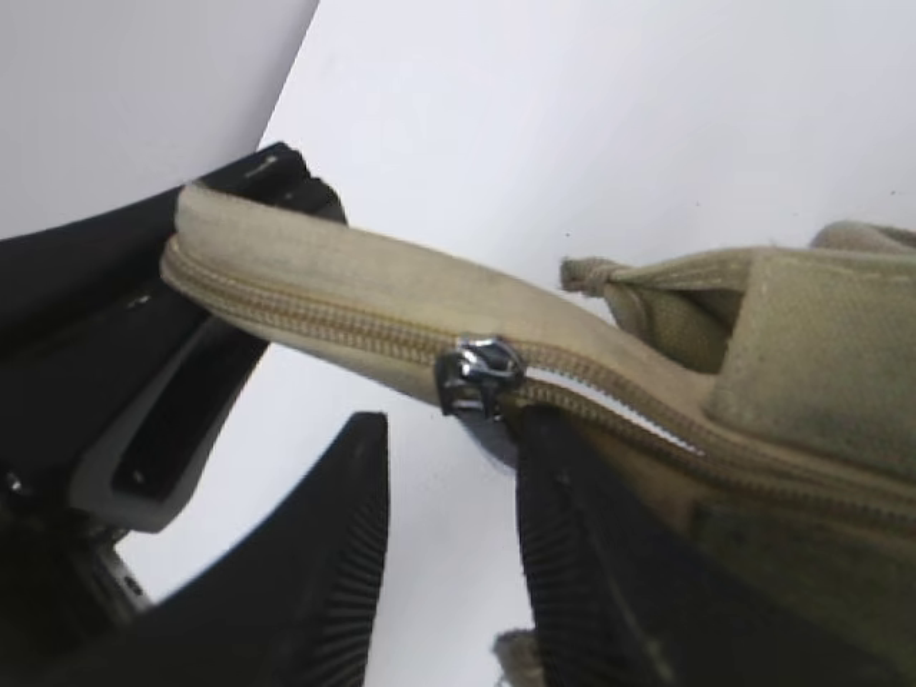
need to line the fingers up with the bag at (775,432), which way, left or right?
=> right
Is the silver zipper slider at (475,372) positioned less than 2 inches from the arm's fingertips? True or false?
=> true
